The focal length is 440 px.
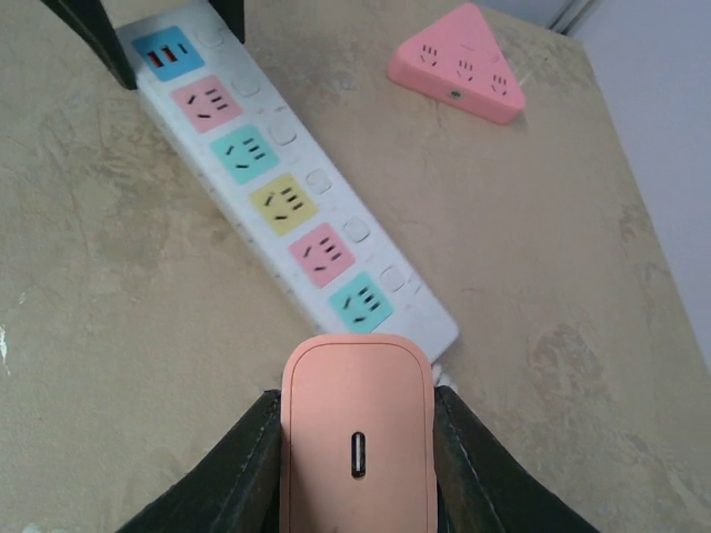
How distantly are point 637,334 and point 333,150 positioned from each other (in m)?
0.340

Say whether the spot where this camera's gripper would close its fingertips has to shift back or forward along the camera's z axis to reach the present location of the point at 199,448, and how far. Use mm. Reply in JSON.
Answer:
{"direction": "forward", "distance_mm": 157}

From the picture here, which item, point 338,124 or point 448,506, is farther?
point 338,124

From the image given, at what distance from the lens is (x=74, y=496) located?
22.4 cm

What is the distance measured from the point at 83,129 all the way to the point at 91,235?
87mm

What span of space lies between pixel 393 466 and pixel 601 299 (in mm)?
419

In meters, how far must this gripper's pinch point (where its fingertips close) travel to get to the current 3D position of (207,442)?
0.197

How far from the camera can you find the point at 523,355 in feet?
1.188

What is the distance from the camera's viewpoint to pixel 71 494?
0.224 meters

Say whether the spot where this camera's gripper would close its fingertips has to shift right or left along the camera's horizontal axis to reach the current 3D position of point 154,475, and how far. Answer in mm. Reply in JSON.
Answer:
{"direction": "left", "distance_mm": 112}

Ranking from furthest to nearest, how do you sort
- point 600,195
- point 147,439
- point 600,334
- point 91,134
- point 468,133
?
point 600,195
point 468,133
point 600,334
point 91,134
point 147,439

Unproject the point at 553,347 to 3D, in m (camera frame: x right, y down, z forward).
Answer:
(0.172, 0.072, 0.377)

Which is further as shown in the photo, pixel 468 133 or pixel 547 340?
pixel 468 133

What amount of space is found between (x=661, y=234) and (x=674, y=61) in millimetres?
203

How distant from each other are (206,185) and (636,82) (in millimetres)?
554

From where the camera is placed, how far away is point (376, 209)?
0.371 meters

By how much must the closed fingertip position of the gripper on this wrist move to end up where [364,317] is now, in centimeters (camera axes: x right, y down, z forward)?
(0.5, 0.1, 18.8)

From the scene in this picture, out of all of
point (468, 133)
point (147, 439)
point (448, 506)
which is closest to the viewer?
point (448, 506)

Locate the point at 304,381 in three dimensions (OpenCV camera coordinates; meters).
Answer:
(-0.009, 0.021, 0.077)

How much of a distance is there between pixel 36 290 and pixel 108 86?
0.556 ft

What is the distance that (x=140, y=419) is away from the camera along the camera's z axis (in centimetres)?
24.8

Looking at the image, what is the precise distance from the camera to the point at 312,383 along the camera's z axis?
0.077 metres

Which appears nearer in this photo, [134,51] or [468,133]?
[134,51]

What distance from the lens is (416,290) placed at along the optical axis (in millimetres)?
299

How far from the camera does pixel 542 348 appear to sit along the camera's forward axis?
372 mm

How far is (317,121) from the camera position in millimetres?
390

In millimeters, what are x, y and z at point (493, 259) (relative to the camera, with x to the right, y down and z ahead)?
(125, -5, 395)
